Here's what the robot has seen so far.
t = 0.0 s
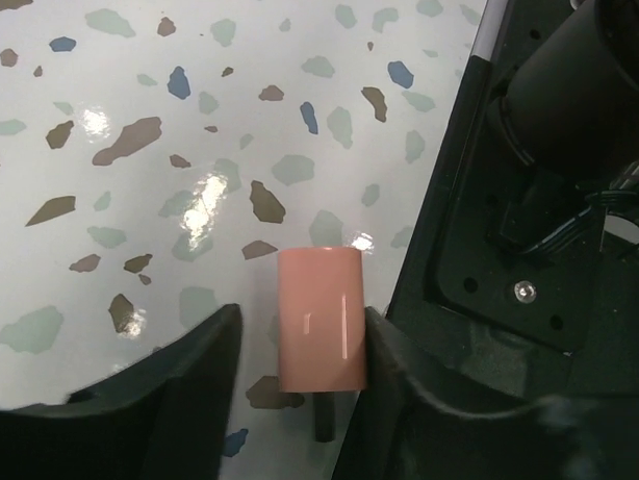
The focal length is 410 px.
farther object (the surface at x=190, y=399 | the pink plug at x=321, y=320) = pink plug at x=321, y=320
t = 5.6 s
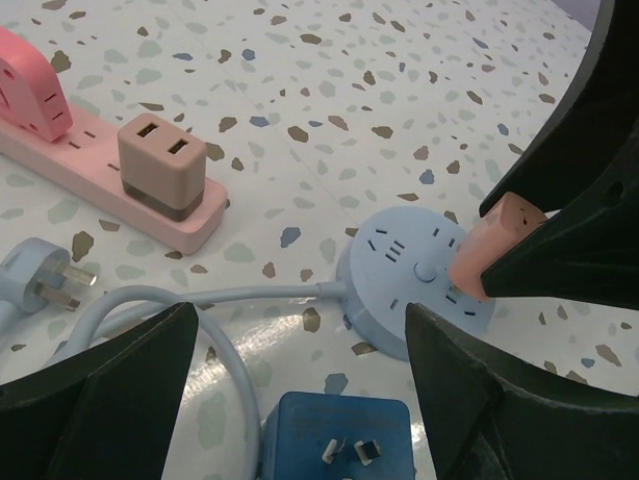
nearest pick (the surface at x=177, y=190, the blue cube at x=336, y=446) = blue cube at x=336, y=446
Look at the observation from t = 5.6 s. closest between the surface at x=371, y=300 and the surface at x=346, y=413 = surface at x=346, y=413
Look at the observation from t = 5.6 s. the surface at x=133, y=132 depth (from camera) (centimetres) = 20.2
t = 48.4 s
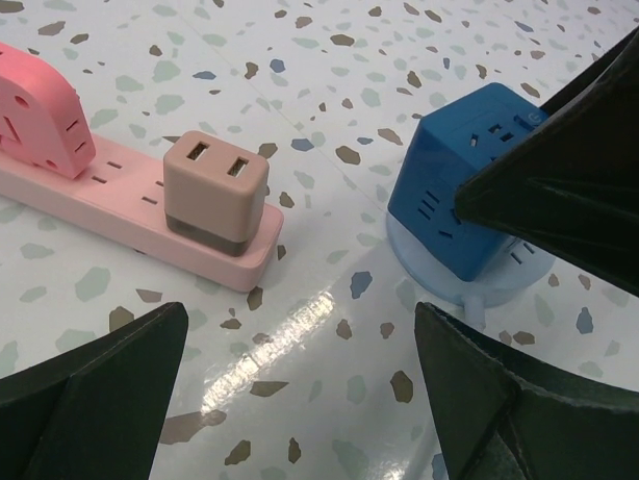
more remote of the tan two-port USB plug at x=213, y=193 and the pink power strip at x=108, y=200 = pink power strip
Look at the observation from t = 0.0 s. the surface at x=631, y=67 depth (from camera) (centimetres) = 13.3
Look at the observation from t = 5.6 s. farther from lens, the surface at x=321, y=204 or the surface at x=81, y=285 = surface at x=321, y=204
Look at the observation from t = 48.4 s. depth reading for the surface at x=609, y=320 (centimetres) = 25.5
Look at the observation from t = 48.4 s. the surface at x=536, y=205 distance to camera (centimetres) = 13.5
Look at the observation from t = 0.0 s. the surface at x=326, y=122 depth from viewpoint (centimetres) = 18.4
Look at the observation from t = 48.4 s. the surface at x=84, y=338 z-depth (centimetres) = 19.4
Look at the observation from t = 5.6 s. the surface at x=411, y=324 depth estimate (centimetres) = 13.7
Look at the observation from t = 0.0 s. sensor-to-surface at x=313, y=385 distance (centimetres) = 12.3
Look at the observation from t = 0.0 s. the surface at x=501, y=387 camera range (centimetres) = 16.1
